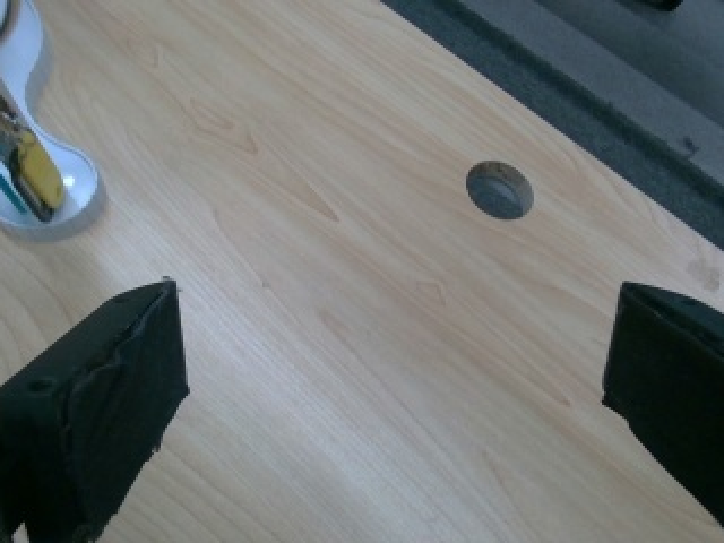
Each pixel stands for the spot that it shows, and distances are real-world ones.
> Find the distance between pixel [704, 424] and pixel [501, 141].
32.1 centimetres
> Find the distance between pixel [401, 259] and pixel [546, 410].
12.2 centimetres
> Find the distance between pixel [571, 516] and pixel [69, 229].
31.3 centimetres
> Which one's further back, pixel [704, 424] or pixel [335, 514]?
pixel [335, 514]
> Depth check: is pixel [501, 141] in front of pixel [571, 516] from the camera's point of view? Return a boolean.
false
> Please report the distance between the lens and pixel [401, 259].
30.7 centimetres
